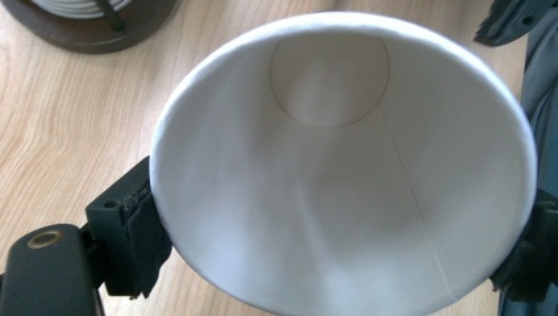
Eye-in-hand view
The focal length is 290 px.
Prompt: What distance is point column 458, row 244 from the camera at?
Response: It's roughly 7.4 centimeters from the lens.

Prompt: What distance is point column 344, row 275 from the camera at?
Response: It's roughly 8.9 centimeters from the lens.

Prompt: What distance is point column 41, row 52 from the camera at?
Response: It's roughly 17.7 centimeters from the lens.

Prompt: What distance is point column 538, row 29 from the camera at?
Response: It's roughly 22.9 centimeters from the lens.

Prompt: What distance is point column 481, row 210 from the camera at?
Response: It's roughly 6.9 centimeters from the lens.

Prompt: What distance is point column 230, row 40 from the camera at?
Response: It's roughly 19.3 centimeters from the lens.

